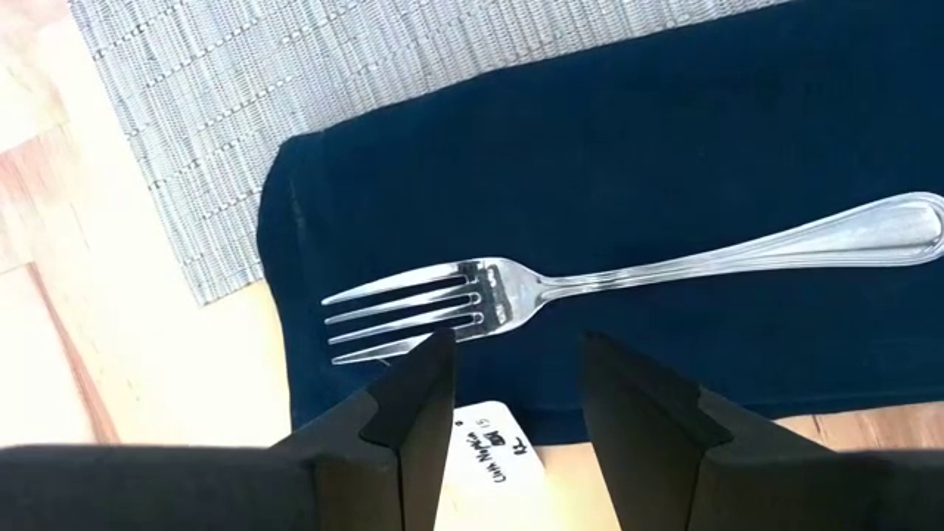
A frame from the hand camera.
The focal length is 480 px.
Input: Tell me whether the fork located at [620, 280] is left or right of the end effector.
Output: Right!
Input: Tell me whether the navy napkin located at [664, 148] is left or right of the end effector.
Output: Right!
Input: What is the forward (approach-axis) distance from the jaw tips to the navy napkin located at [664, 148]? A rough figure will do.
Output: 0.06 m more.
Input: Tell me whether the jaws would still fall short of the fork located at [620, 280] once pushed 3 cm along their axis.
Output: yes
